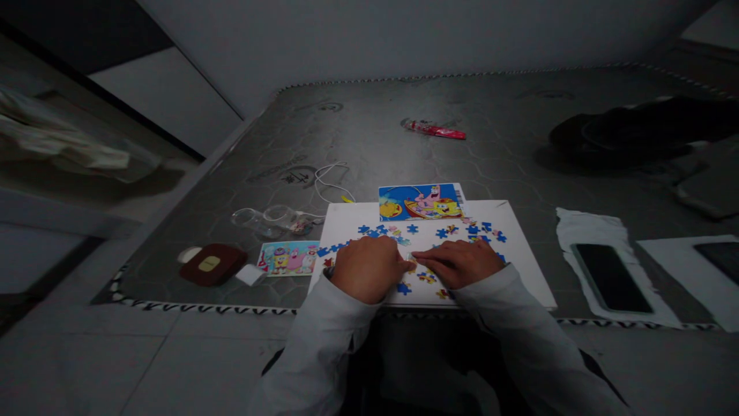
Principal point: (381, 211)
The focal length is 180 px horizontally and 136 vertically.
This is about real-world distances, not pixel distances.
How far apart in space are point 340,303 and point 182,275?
50.2cm

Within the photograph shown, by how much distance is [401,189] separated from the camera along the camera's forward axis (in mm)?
362

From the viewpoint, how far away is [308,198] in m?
0.54

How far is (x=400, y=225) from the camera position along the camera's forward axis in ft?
1.05

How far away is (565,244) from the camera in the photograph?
398 mm

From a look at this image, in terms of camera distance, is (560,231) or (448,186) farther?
(560,231)

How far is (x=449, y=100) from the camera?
0.84 meters

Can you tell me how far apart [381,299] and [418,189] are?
0.26 meters

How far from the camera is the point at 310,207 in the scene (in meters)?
0.52

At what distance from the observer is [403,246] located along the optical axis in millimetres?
299

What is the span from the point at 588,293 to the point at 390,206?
44.6 centimetres

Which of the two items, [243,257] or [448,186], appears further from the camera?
[243,257]

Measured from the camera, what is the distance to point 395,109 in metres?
0.83

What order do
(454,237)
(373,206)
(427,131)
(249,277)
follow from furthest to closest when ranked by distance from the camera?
(427,131)
(249,277)
(373,206)
(454,237)

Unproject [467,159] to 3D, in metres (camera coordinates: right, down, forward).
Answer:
(0.287, -0.228, 0.594)

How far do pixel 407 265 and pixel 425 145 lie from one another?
0.59 metres

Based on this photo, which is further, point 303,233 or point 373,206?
point 303,233

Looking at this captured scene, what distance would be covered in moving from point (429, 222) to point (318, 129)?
2.457ft

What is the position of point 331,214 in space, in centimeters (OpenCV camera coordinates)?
(-9.6, 0.9, 34.6)

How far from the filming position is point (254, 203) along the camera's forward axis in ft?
1.79

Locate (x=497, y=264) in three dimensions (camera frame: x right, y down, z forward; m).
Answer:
(0.143, 0.087, 0.219)

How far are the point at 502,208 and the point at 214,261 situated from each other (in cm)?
63.2

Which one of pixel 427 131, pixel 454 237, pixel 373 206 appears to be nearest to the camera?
pixel 454 237
